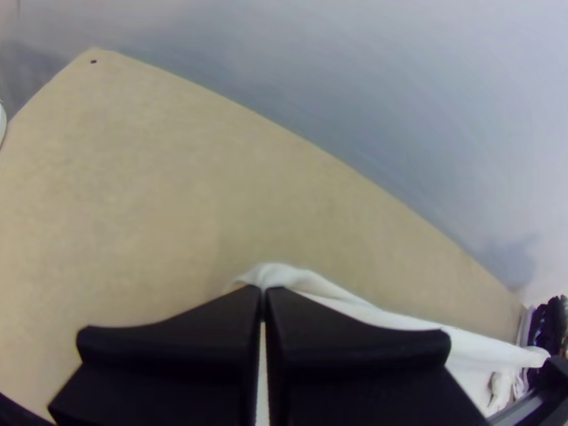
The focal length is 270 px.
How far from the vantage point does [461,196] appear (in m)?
0.457

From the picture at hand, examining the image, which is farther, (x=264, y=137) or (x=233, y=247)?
(x=264, y=137)

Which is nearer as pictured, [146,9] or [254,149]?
[254,149]

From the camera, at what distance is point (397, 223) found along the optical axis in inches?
12.11

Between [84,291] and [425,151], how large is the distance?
1.553 ft

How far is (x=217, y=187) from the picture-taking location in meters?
0.211

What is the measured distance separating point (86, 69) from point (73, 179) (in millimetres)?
137

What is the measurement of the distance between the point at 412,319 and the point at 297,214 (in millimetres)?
164

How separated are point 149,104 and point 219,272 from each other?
0.533 ft

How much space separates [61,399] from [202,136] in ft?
0.737

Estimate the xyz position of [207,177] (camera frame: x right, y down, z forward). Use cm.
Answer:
(-6.1, -2.8, 20.9)

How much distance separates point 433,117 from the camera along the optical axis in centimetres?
34.8

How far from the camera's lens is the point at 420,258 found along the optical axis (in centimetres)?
30.6

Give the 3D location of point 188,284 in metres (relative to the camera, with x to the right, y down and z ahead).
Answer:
(-0.063, 0.048, 0.169)

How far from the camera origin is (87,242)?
144 mm

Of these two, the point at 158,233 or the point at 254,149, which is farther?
the point at 254,149

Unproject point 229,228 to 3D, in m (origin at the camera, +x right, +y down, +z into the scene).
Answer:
(-0.041, 0.011, 0.201)

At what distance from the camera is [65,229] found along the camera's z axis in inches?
5.46

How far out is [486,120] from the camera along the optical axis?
0.317 meters

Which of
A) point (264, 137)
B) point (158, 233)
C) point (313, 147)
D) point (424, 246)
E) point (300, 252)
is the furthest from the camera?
point (424, 246)

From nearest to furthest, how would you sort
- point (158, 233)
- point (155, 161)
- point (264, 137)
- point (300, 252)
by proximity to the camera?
point (158, 233)
point (155, 161)
point (300, 252)
point (264, 137)

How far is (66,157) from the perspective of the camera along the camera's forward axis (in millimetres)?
156

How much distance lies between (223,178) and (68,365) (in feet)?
0.597
